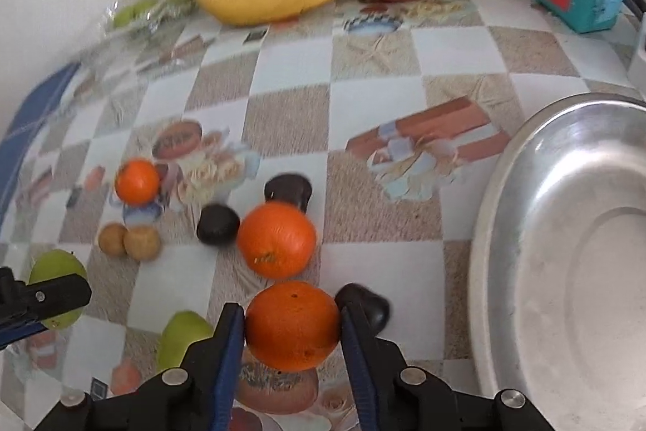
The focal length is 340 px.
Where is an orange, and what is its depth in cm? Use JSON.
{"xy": [291, 323], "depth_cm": 11.4}
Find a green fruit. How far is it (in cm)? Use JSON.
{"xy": [186, 326], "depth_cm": 16.3}
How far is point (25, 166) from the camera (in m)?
0.38
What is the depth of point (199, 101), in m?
0.28
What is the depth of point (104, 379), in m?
0.20
